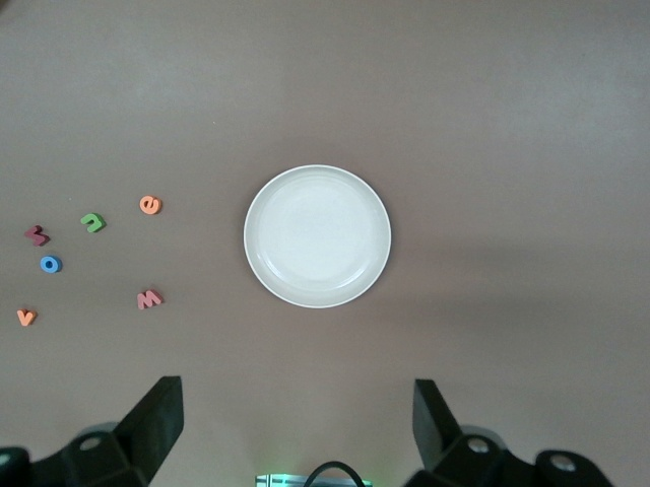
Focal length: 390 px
Let me know the depth of the spot at pixel (356, 39).
0.493 metres
1 metre — is the spot at pixel (630, 267) closer than that to the camera? Answer yes or no.
yes
What is the depth value of the spot at pixel (316, 76)?
0.504 metres
The spot at pixel (630, 267) is how far from the spot at pixel (316, 76)?
0.515 metres
is the spot at pixel (388, 25) closer than 0.9 metres to the camera
Answer yes or no.
yes
what is distance of the spot at pixel (435, 77) to the camera
0.502 metres
